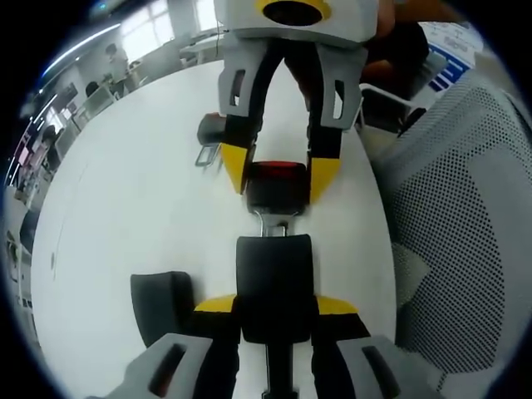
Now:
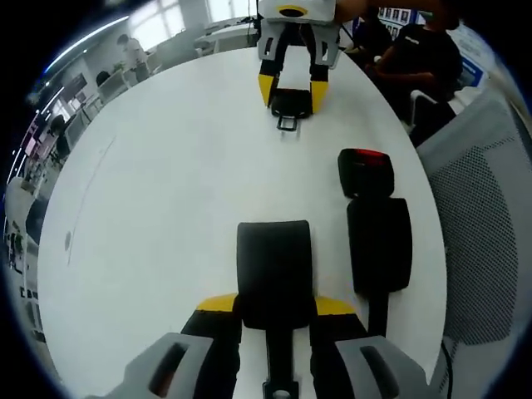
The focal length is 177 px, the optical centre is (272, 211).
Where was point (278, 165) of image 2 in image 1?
[193, 198]
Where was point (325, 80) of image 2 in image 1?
moved
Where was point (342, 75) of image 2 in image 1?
hidden
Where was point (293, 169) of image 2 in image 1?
[205, 203]
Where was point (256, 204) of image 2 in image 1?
[169, 238]
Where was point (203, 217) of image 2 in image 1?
[133, 247]
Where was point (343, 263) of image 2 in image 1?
hidden
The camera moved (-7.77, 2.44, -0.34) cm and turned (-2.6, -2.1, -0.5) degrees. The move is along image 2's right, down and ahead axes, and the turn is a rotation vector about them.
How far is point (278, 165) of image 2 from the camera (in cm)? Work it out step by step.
In image 1: (193, 198)
Lens distortion: too large to triangulate
Estimated depth ≈ 16.9 cm
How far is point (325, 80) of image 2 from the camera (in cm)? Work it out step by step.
In image 1: it moved, so can't triangulate
Estimated depth ≈ 16.1 cm
